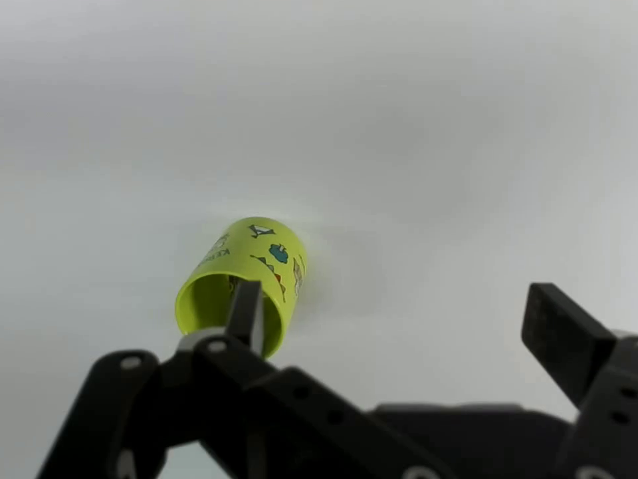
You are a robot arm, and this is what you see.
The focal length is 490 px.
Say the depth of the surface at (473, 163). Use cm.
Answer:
37.2cm
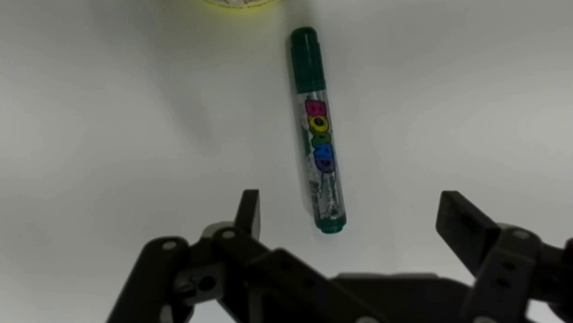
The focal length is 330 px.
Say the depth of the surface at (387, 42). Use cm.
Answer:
19.3cm
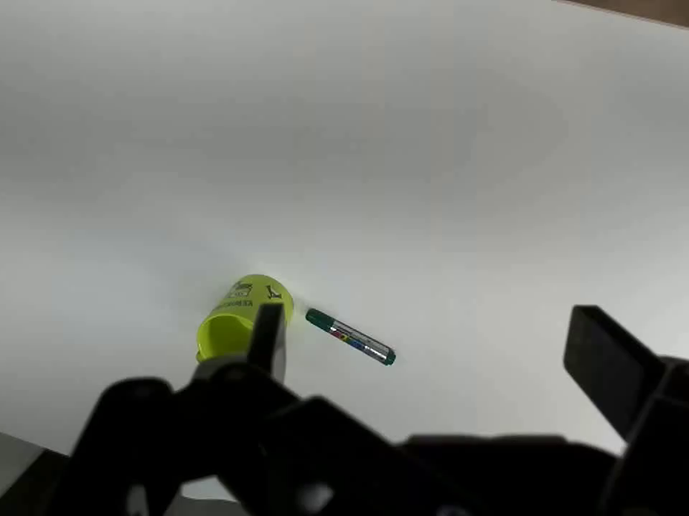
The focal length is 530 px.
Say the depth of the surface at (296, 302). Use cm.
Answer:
64.7cm
